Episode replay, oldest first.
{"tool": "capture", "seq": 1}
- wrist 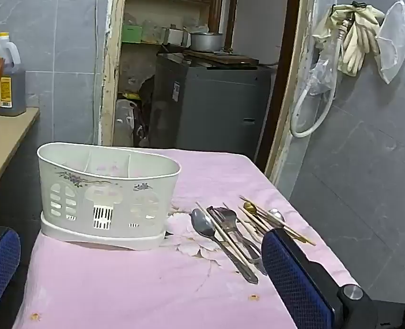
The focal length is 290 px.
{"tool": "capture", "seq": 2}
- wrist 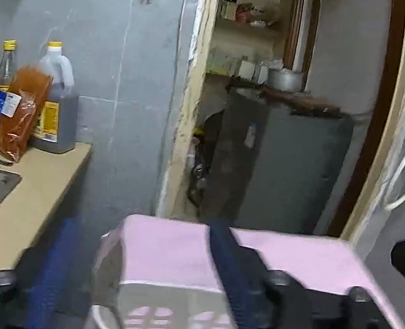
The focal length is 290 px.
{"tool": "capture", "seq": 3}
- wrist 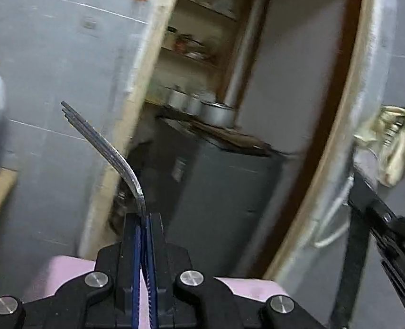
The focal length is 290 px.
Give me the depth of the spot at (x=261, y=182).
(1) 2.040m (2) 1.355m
(2)
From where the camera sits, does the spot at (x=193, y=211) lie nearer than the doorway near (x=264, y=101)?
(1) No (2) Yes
(2)
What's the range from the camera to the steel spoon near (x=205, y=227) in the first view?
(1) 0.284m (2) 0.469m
(2)
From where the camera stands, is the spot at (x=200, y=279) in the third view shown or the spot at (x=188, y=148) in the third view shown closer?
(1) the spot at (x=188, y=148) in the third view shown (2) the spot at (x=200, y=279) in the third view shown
(2)
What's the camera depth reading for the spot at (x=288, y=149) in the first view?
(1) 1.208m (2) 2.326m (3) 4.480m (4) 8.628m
(1)
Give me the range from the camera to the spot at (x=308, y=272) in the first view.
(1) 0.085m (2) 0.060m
(1)
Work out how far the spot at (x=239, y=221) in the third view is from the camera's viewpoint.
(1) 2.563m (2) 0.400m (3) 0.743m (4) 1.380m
(4)
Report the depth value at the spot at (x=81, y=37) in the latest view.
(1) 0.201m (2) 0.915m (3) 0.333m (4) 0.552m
(4)
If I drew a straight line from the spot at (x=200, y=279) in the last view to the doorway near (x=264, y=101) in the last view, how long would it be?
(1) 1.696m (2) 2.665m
(1)
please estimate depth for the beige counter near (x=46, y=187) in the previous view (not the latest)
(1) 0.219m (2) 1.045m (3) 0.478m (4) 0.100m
(3)
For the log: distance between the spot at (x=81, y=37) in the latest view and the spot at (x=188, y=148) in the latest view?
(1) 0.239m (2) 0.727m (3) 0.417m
(2)
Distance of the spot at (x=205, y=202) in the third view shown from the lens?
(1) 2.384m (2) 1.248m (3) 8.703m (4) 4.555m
(2)
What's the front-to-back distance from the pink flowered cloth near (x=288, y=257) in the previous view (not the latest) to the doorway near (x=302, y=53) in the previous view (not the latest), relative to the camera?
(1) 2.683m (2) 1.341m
(2)
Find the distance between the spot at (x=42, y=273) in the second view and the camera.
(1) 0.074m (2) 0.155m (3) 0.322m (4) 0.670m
(1)
